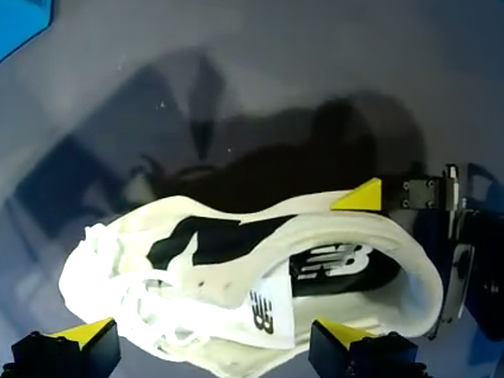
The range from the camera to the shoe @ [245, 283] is 11.8 cm.
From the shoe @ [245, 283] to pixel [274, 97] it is 15.1 cm.
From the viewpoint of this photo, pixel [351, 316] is 15.5 cm away.
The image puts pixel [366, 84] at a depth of 20.5 cm.
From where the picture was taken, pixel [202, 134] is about 21.6 cm away.
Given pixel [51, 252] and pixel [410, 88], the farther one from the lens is pixel [51, 252].
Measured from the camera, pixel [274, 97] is 21.0 cm away.
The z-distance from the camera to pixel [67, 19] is 20.2 cm.
